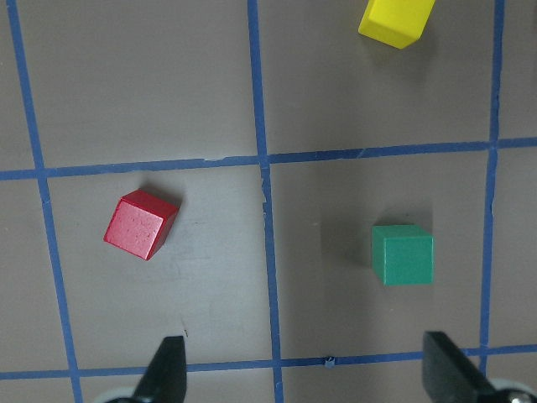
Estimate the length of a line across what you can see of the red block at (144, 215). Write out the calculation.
Real size ≈ 6.7 cm
Edges: (127, 252), (154, 195)
Apparent size = √((154 - 127)² + (252 - 195)²) = 63 px
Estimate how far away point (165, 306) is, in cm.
44.3
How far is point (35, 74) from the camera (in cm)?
39.7
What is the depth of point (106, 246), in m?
0.431
